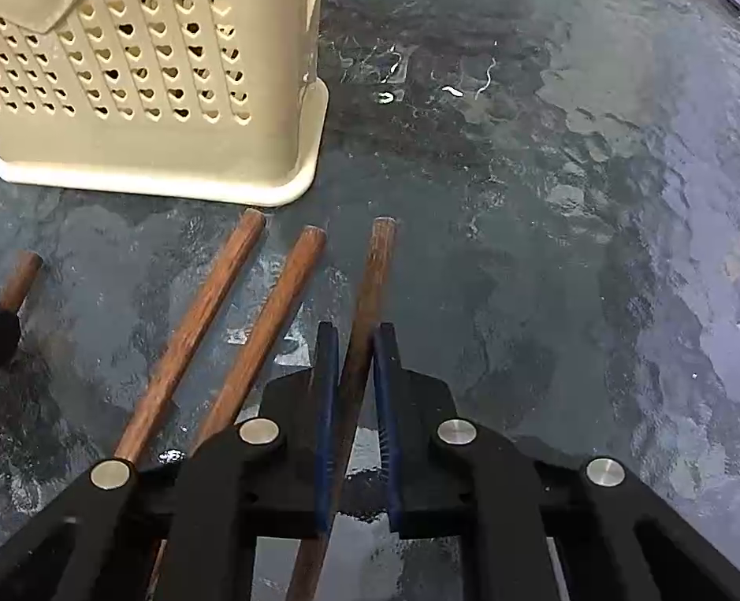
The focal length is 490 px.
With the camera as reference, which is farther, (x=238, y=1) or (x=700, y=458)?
(x=700, y=458)

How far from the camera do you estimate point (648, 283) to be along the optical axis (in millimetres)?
150

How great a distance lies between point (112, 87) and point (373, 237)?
9.0 centimetres

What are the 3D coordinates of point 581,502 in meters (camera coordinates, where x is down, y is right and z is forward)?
(0.034, 0.034, 0.070)

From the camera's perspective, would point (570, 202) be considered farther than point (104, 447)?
Yes

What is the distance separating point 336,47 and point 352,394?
14.9 centimetres

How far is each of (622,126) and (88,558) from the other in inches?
8.89

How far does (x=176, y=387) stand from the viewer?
0.410 ft

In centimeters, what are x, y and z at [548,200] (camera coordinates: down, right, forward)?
(-3.4, 6.4, 16.2)

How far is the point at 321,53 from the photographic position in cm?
18.8

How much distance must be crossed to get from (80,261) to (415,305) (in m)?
0.110

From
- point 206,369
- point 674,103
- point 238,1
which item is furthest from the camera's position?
point 674,103

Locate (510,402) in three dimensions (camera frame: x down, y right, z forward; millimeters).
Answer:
(30, 40, 133)

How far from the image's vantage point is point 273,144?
13.1cm

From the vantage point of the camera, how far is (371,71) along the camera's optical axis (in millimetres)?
185

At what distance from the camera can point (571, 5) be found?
0.732 ft

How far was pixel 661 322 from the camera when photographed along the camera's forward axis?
14.4cm

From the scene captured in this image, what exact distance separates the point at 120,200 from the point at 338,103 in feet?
0.295

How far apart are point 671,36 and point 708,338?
7.85 inches

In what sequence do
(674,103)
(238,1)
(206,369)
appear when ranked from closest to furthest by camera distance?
(238,1), (206,369), (674,103)

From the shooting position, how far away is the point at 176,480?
0.069 m

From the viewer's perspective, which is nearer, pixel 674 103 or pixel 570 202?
pixel 570 202

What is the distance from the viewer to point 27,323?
130 mm
